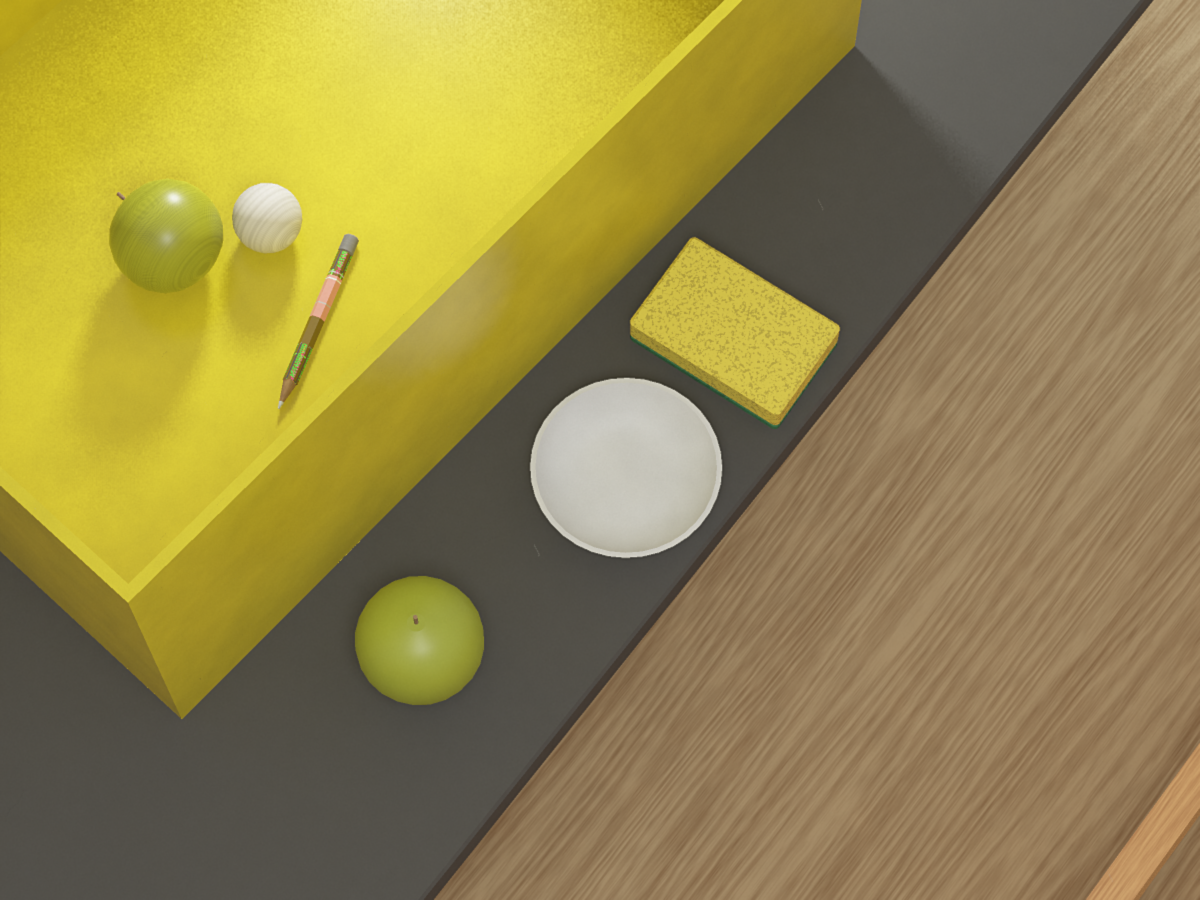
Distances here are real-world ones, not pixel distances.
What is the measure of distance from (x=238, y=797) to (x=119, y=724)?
0.08m

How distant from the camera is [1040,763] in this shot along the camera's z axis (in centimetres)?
261.6

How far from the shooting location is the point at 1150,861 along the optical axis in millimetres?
1690

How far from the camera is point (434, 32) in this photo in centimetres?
200.2

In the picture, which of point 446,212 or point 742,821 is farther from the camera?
point 742,821

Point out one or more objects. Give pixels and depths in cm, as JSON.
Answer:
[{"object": "pencil", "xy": [318, 315], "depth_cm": 192.3}, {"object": "ball", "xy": [267, 218], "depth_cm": 191.1}]

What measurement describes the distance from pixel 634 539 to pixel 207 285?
31.1 cm

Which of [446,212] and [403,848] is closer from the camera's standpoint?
[403,848]

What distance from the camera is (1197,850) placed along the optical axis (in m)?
2.59

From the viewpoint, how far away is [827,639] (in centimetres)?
265.5

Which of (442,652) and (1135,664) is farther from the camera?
(1135,664)

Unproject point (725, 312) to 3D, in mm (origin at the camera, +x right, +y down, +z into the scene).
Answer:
(76, -83, 1907)

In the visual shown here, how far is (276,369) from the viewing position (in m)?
1.92

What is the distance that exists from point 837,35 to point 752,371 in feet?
0.74

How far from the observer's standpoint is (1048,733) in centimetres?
262.5

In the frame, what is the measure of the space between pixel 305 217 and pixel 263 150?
0.05 meters

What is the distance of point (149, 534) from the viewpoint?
188.3 centimetres

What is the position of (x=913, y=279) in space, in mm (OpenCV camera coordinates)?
(193, -105, 1943)
